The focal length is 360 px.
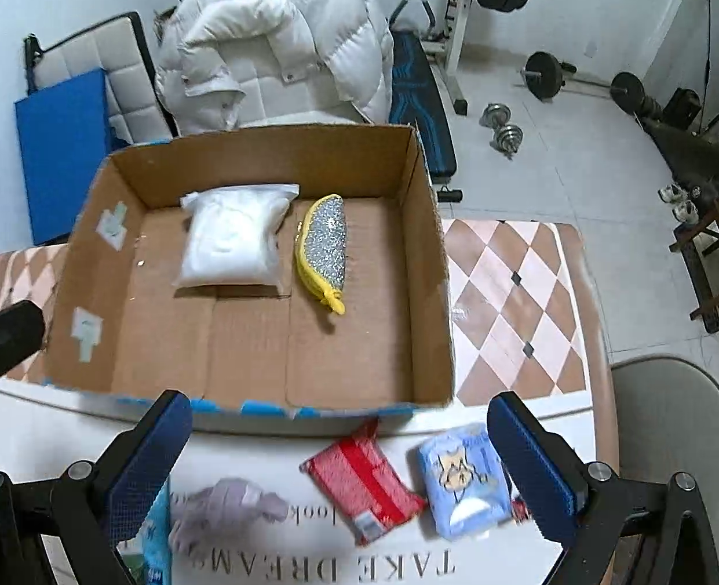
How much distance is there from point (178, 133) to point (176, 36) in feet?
1.081

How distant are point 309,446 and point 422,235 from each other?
218 millimetres

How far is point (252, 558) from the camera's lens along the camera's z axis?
0.259m

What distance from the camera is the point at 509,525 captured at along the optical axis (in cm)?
27.9

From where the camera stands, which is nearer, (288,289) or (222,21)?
(288,289)

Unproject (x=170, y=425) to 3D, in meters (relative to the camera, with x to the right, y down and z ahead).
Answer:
(-0.054, 0.039, 0.087)

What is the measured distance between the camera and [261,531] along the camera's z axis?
271 millimetres

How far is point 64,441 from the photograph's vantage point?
28.1cm

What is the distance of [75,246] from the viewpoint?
0.264 m

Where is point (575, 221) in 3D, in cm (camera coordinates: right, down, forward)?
(94.6, -30.9, 133.4)

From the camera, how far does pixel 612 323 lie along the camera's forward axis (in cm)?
115.9

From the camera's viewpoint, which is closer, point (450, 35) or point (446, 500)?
point (446, 500)

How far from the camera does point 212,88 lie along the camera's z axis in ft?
2.301

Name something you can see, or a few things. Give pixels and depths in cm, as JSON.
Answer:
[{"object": "red pack", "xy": [362, 481], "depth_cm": 28.1}]

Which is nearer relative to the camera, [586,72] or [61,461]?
[61,461]

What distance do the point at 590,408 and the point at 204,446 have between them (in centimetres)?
41.2

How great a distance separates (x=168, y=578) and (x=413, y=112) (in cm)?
152.1

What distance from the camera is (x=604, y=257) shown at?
127.7 cm
